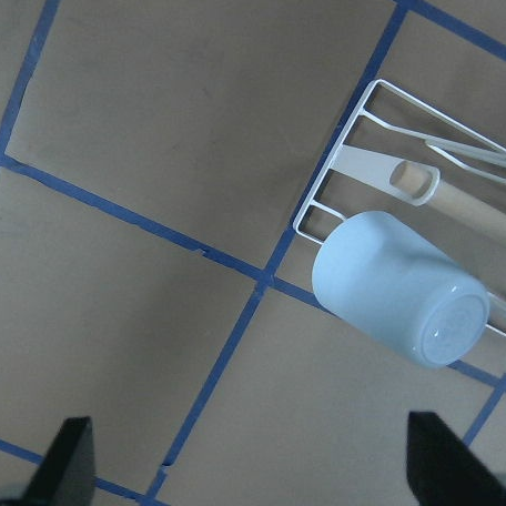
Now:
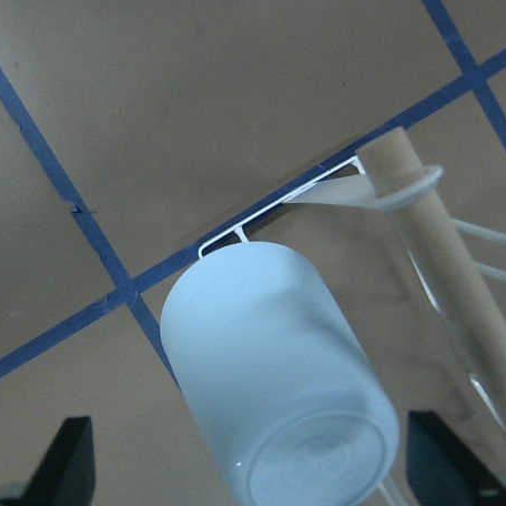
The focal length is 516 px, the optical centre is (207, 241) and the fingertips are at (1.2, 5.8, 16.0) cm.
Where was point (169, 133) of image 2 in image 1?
[230, 169]
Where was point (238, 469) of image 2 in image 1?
[415, 351]
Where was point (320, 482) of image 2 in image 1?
[459, 335]
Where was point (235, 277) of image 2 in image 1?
[350, 255]
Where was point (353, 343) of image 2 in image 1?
[438, 256]
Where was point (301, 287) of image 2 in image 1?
[390, 239]
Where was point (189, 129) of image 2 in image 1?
[241, 158]
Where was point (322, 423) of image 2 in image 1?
[448, 308]
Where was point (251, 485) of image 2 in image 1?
[425, 355]
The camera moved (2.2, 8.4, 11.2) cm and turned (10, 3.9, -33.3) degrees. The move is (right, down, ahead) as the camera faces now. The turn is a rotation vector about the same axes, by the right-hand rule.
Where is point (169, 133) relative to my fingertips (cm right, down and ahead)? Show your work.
Match in image 1: (230, 169)
Lens distortion: small
With the camera's turn undone = (230, 169) rotated by (-10, -3.9, 33.3) degrees = (207, 269)
Parallax in y = 269 - 133 = 136 px
Pixels from centre = 269 - 241 = 28 px
Depth = (focal length · move down - pixels from centre · move ahead) / parallax = (516 · 8.4 - 28 · 11.2) / 136 = (4334.4 - 313.6) / 136 = 4020.8 / 136 = 29.6 cm
Right of the camera = (x - centre x) · depth / focal length = (169 - 207) · 29.6 / 516 = -2.2 cm
Down from the camera = (y - centre y) · depth / focal length = (133 - 241) · 29.6 / 516 = -6.2 cm
From the fingertips = (right, down, depth) - fingertips = (-2.2, -6.2, 29.6) - (1.2, 5.8, 16.0) = (-3.4, -12.0, 13.6) cm
Between the fingers? no
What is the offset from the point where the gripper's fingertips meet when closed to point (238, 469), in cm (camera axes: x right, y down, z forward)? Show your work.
Match in image 1: (415, 351)
Lens distortion: small
With the camera's turn undone = (415, 351) rotated by (-10, -3.9, 33.3) degrees = (266, 536)
Parallax in y = 536 - 469 = 67 px
Pixels from centre = 536 - 241 = 295 px
Depth = (focal length · move down - pixels from centre · move ahead) / parallax = (516 · 8.4 - 295 · 11.2) / 67 = (4334.4 - 3304) / 67 = 1030.4 / 67 = 15.4 cm
Right of the camera = (x - centre x) · depth / focal length = (238 - 207) · 15.4 / 516 = 0.9 cm
Down from the camera = (y - centre y) · depth / focal length = (469 - 241) · 15.4 / 516 = 6.8 cm
From the fingertips = (right, down, depth) - fingertips = (0.9, 6.8, 15.4) - (1.2, 5.8, 16.0) = (-0.3, 1.0, -0.6) cm
Between the fingers? yes
